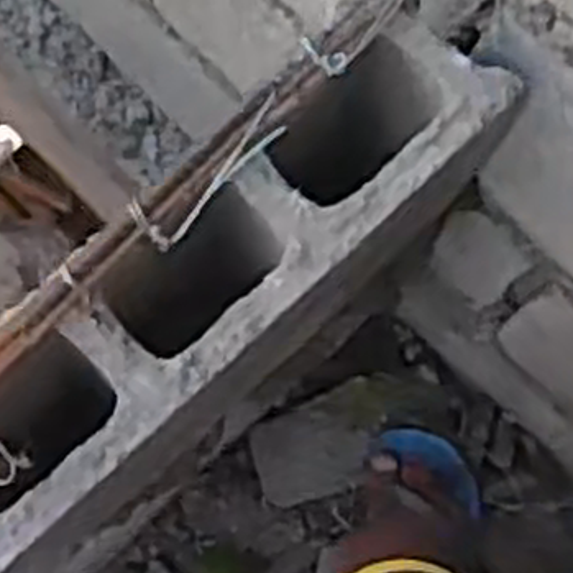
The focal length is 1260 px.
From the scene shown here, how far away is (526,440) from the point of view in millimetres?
1188

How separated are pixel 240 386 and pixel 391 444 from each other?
370 millimetres

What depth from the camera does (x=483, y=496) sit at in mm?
1155

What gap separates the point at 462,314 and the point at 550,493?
0.190 meters

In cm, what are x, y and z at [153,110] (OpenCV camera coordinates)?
(-13.9, -18.2, 131.9)

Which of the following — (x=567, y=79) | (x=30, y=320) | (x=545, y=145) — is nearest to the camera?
(x=30, y=320)

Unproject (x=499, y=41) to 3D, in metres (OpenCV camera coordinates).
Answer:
(0.115, -0.132, 0.712)

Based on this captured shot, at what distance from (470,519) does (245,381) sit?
409mm

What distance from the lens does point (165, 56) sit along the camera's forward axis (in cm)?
118.8

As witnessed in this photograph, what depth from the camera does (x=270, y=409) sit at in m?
1.164

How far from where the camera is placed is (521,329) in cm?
102.9

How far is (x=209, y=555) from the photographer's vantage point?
116.6 cm

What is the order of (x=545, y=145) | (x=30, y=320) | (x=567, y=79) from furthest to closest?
(x=545, y=145)
(x=567, y=79)
(x=30, y=320)

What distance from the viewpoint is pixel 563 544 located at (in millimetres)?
1172

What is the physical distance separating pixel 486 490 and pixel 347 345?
0.619ft

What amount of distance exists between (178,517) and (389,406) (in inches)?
8.81

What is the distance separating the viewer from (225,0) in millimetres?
983

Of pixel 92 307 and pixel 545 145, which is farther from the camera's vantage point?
pixel 545 145

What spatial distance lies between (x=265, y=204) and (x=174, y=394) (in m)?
0.109

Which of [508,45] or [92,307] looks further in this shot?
[508,45]

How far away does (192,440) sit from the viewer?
0.812 m

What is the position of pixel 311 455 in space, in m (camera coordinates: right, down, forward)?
(0.023, 0.158, 1.175)
